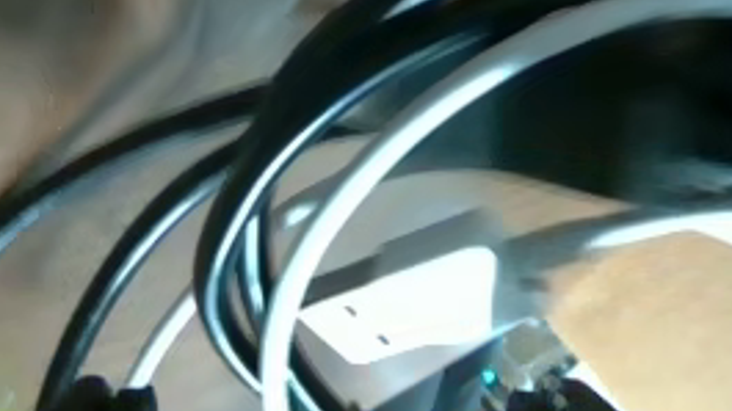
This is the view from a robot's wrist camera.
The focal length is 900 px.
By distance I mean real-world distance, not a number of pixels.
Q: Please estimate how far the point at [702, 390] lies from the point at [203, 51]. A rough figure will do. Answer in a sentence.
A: The 3D distance between the point at [702, 390] and the point at [203, 51] comes to 73cm.
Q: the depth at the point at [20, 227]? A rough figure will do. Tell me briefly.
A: The point at [20, 227] sits 12cm from the camera.
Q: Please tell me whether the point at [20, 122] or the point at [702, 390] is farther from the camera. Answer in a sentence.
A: Between the point at [702, 390] and the point at [20, 122], the one that lies farther from the camera is the point at [702, 390].
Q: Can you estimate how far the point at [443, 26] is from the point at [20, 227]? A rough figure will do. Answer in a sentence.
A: The real-world distance between the point at [20, 227] and the point at [443, 26] is approximately 7cm.
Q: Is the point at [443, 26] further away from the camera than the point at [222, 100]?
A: No.
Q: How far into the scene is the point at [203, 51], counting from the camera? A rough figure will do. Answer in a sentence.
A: Looking through the camera, the point at [203, 51] is about 11cm away.
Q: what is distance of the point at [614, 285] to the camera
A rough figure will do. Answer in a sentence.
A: The distance between the lens and the point at [614, 285] is 78cm.
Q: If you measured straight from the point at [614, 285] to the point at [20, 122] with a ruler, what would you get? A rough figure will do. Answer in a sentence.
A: The distance of the point at [614, 285] from the point at [20, 122] is about 73cm.
